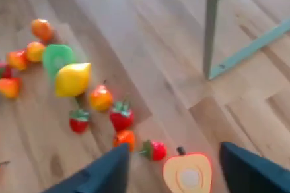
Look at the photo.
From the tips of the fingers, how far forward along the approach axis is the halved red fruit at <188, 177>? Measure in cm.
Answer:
approx. 10.1 cm
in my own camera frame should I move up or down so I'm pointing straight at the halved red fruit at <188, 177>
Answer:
down
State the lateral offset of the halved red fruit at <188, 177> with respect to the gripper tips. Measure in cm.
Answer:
2.3 cm to the right
